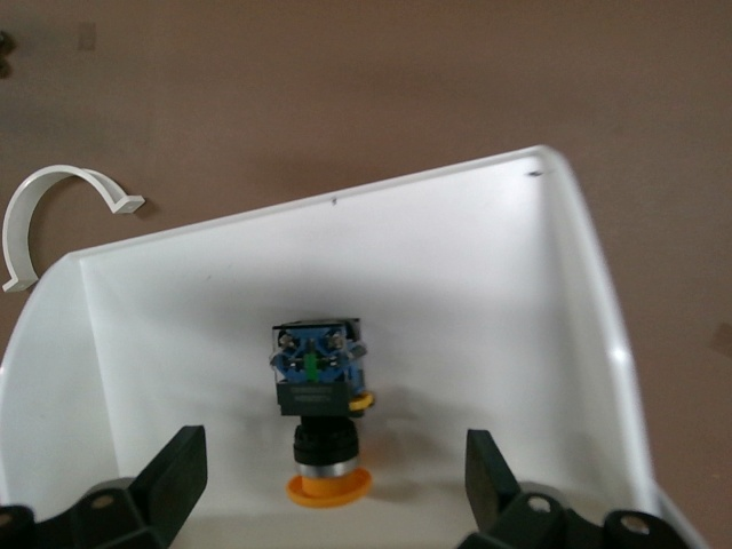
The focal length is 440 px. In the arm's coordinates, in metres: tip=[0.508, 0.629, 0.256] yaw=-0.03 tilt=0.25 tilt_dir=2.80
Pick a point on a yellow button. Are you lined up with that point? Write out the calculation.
Yellow button: pixel (320, 400)
Spot straight below the gripper: (361, 408)
Error right in the picture ≈ -0.017 m
Error up in the picture ≈ 0.004 m
Picture right, in the arm's axes = (cos(yaw), sin(yaw)) = (cos(-0.03), sin(-0.03)) = (1.000, -0.030)
Picture up, in the arm's axes = (-sin(yaw), cos(yaw)) = (0.030, 1.000)
Move = error right × picture right + error up × picture up = -0.017 × (1.000, -0.030) + 0.004 × (0.030, 1.000) = (-0.017, 0.005) m
New position = tip + move = (0.508, 0.629) + (-0.017, 0.005) = (0.491, 0.634) m
Distance to move = √((-0.017)² + 0.005²) = 0.018 m
Lined up (within 0.02 m)? 0.018 < 0.02, so yes
